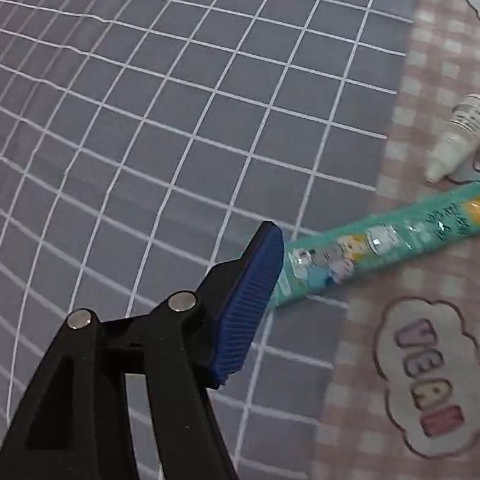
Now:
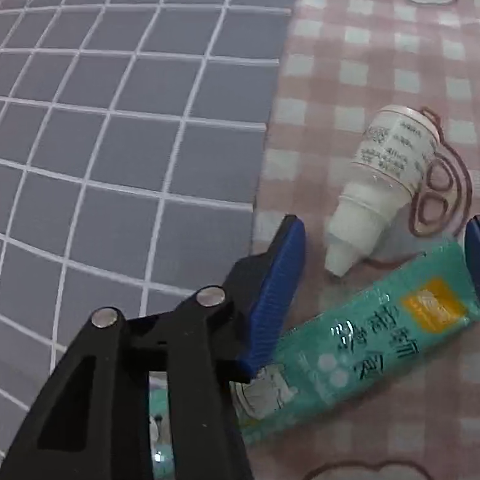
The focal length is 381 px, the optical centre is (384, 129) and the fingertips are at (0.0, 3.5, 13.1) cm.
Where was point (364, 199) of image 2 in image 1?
[454, 141]
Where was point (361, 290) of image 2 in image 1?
[440, 193]
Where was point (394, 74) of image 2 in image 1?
[474, 75]
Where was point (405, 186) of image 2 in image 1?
[477, 139]
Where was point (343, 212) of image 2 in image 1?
[442, 146]
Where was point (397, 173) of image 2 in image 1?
[474, 129]
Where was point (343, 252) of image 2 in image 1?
[437, 168]
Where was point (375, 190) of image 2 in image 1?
[461, 137]
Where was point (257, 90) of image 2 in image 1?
[390, 70]
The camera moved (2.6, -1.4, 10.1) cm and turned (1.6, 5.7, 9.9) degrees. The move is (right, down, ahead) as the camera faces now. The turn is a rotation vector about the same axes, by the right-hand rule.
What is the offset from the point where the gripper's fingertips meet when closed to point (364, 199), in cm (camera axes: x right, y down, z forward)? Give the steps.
Same point in image 1: (454, 141)
Lens distortion: small
Without the rotation = (454, 141) rotated by (-1.6, -5.7, -9.9) degrees = (418, 143)
Shift in y = 143 - 199 = -56 px
Pixels from centre = 143 - 129 = 14 px
Depth = (focal length · move down - pixels from centre · move ahead) / shift = (381 · (-1.4) - 14 · 10.1) / (-56) = (-533.4 - 141.4) / (-56) = -674.8 / (-56) = 12.0 cm
Right of the camera = (x - centre x) · depth / focal length = (364 - 384) · 12.0 / 381 = -0.6 cm
Down from the camera = (y - centre y) · depth / focal length = (199 - 129) · 12.0 / 381 = 2.2 cm
Offset = (right, down, depth) - fingertips = (-0.6, 2.2, 12.0) - (0.0, 3.5, 13.1) = (-0.6, -1.3, -1.1) cm
Would the fingertips close on that exact spot? maybe
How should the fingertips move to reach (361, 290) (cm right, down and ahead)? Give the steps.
Same point in image 1: (440, 193)
Lens distortion: too large to triangulate
Depth by eye ≈ 11.8 cm
Right of the camera ≈ -0.8 cm
Down from the camera ≈ 5.3 cm
Offset = (right, down, depth) - fingertips = (-0.8, 5.3, 11.8) - (0.0, 3.5, 13.1) = (-0.8, 1.8, -1.3) cm
Would the fingertips close on that exact spot? maybe
